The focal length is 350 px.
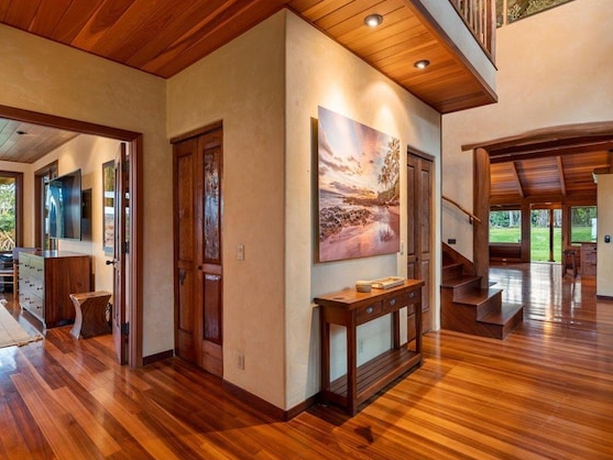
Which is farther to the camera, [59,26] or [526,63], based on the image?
[526,63]

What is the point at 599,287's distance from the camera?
609 cm

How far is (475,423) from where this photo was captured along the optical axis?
2.30 m

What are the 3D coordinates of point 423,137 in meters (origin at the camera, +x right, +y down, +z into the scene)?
(1.39, -1.11, 4.11)

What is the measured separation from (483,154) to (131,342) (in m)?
5.36

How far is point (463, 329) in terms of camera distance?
4301mm

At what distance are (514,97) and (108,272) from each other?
20.7ft

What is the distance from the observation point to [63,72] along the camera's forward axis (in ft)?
9.41

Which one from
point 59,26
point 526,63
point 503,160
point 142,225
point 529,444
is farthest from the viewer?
point 503,160

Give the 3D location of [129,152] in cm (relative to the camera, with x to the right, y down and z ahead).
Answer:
(-168, -74, 336)

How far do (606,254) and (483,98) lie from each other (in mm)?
4305

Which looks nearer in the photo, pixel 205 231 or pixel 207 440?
pixel 207 440

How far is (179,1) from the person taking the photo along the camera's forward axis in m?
2.28

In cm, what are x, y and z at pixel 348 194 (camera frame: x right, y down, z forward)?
(35, -30, 287)

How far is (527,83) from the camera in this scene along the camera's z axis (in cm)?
517

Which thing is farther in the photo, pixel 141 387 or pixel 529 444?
pixel 141 387

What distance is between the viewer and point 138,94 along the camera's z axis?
3322 mm

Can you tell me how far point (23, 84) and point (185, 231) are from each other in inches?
64.9

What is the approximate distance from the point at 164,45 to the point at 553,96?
5.16 meters

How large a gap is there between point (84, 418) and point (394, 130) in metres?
3.54

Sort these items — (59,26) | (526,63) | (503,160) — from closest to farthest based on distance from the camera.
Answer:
(59,26), (526,63), (503,160)

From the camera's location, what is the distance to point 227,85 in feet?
9.35

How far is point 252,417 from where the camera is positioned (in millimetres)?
2427
